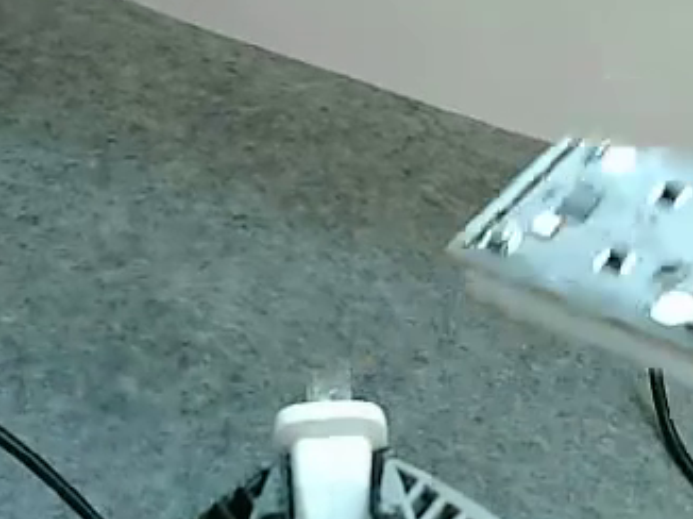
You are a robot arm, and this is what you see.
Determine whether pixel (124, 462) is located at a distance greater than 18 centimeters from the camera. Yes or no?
yes
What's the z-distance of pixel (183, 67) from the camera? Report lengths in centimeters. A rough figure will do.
Roughly 45 centimeters.
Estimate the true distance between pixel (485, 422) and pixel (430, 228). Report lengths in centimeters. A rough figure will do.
About 10 centimeters.
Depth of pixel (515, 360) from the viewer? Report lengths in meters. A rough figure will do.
0.34 meters from the camera.
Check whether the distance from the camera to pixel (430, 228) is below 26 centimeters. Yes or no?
no
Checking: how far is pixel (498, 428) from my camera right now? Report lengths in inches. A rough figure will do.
About 12 inches from the camera.
